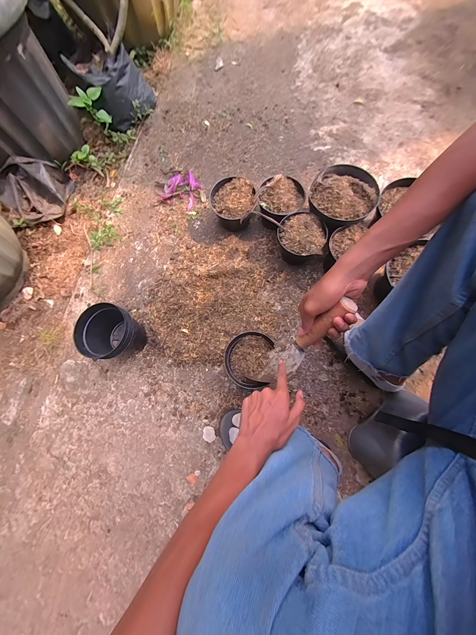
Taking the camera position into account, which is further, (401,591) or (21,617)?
(21,617)

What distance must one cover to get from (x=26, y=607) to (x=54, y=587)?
83 mm

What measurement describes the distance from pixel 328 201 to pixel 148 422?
2.460 ft

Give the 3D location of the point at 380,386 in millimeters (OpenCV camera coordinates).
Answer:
(352, 171, 551)

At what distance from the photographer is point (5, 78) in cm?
57.0

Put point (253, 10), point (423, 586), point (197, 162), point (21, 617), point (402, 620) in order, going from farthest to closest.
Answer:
1. point (253, 10)
2. point (197, 162)
3. point (21, 617)
4. point (423, 586)
5. point (402, 620)

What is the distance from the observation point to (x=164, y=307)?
60.4 centimetres

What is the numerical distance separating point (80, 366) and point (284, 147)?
982mm

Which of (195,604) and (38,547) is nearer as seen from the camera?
(195,604)

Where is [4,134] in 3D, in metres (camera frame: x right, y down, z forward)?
(-0.666, -0.523, 0.636)

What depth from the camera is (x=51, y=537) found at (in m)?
0.53

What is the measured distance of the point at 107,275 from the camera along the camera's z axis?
0.70 meters

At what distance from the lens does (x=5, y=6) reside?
498 millimetres

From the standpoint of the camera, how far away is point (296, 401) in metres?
0.39

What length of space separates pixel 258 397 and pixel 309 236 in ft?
1.41

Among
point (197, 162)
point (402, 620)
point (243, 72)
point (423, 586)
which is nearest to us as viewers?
point (402, 620)

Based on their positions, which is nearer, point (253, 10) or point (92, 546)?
point (92, 546)

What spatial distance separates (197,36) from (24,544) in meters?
1.85

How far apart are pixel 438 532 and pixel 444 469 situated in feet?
0.38

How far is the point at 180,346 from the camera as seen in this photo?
59.7 cm

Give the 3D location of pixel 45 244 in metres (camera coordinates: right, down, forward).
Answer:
(-0.626, -0.238, 0.726)

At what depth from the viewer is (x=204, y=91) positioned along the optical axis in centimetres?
88.5

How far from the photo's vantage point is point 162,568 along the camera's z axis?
187 mm
